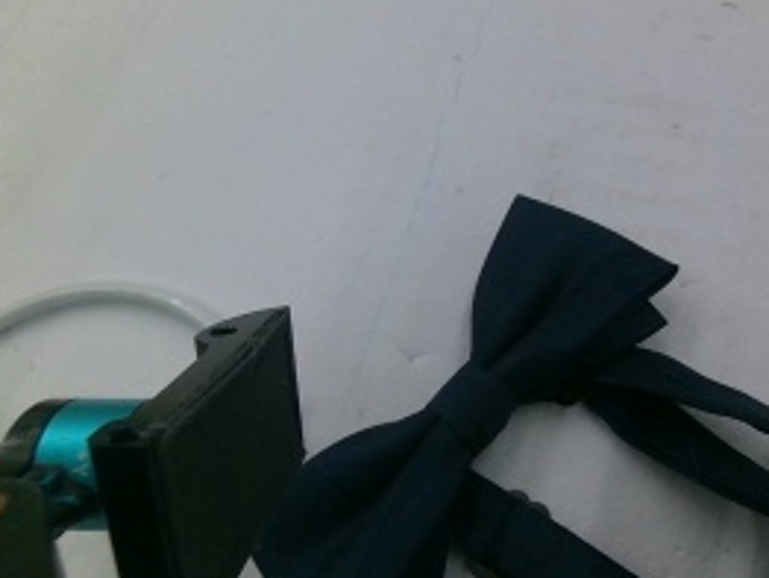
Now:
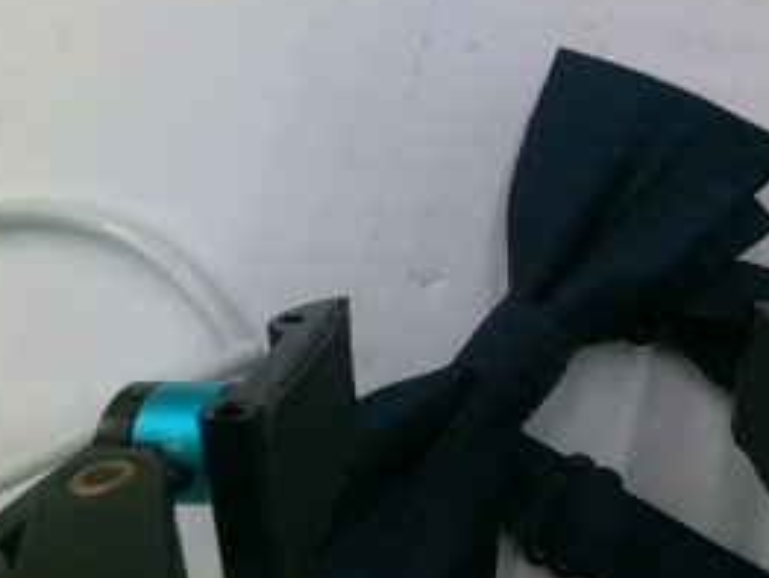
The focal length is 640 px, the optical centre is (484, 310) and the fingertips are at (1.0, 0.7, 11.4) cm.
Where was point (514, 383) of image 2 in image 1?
[468, 424]
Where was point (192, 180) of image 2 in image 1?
[245, 274]
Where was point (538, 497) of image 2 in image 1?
[483, 521]
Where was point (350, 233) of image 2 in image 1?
[358, 318]
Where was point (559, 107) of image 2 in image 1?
[513, 233]
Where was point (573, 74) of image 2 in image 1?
[525, 212]
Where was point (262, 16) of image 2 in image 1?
[311, 161]
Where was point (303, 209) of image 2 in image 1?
[325, 299]
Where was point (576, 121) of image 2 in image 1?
[525, 243]
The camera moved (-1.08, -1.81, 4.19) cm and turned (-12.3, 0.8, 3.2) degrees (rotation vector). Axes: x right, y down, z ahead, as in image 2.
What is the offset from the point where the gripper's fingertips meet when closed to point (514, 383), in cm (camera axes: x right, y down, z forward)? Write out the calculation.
Same point in image 1: (468, 424)
Lens distortion: small
Corrected for the turn = (468, 424) rotated by (12.3, -0.8, -3.2) degrees = (462, 286)
Shift in y = 286 − 383 = -97 px
Pixels from centre = 286 − 310 = -24 px
Depth = (focal length × move down − pixels from centre × move ahead) ÷ shift = (640 × (-1.81) − (-24) × 4.19) ÷ (-97) = (-1158.4 − (-100.56)) ÷ (-97) = -1057.84 ÷ (-97) = 10.9 cm
Right of the camera = (x − centre x) × depth ÷ focal length = (514 − 484) × 10.9 ÷ 640 = 0.5 cm
Down from the camera = (y − centre y) × depth ÷ focal length = (383 − 310) × 10.9 ÷ 640 = 1.2 cm
From the fingertips = (right, down, depth) − fingertips = (0.5, 1.2, 10.9) − (1.0, 0.7, 11.4) = (-0.5, 0.5, -0.5) cm
If I closed now, would that point be between the fingertips? yes
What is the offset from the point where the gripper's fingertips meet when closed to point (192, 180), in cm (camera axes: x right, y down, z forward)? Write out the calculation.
Same point in image 1: (245, 274)
Lens distortion: small
Corrected for the turn = (245, 274) rotated by (12.3, -0.8, -3.2) degrees = (221, 146)
Shift in y = 146 − 180 = -34 px
Pixels from centre = 146 − 310 = -164 px
Depth = (focal length × move down − pixels from centre × move ahead) ÷ shift = (640 × (-1.81) − (-164) × 4.19) ÷ (-34) = (-1158.4 − (-687.16)) ÷ (-34) = -471.24 ÷ (-34) = 13.9 cm
Right of the camera = (x − centre x) × depth ÷ focal length = (192 − 484) × 13.9 ÷ 640 = -6.3 cm
Down from the camera = (y − centre y) × depth ÷ focal length = (180 − 310) × 13.9 ÷ 640 = -2.8 cm
From the fingertips = (right, down, depth) − fingertips = (-6.3, -2.8, 13.9) − (1.0, 0.7, 11.4) = (-7.3, -3.5, 2.5) cm
If I closed now, would that point be between the fingertips? no
